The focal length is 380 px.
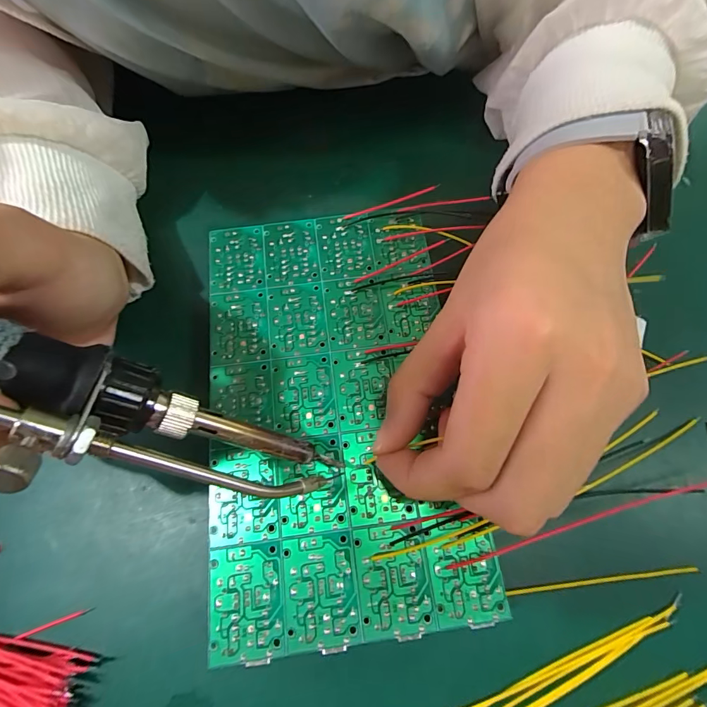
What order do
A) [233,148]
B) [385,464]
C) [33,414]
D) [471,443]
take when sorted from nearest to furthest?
[33,414], [471,443], [385,464], [233,148]

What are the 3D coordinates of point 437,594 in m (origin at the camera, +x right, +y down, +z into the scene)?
(0.029, 0.084, 0.134)

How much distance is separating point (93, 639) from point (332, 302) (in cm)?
15.7

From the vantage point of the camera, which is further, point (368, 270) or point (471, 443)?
point (368, 270)

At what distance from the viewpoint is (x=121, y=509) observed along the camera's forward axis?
0.515ft

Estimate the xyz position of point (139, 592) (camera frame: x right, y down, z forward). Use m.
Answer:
(-0.082, 0.092, 0.148)

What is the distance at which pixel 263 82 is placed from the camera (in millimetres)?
212

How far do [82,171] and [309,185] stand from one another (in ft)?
0.346

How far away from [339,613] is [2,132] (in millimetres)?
220

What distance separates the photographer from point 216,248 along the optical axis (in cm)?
18.4

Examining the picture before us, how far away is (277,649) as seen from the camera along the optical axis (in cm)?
12.8

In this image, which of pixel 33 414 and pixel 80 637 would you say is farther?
pixel 80 637

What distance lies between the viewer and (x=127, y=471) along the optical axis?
0.531 feet

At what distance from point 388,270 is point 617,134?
9.7cm

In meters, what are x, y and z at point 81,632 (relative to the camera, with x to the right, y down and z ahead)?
(-0.100, 0.103, 0.141)

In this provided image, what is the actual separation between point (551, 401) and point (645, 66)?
0.145 meters

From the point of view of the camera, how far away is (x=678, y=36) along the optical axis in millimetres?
155

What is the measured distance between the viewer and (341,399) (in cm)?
15.9

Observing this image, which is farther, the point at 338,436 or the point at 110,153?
the point at 110,153

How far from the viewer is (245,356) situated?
0.166 m

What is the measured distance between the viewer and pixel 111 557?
0.152 m

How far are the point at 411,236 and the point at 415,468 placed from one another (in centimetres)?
11.3

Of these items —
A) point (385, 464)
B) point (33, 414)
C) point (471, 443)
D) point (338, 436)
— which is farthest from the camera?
point (338, 436)
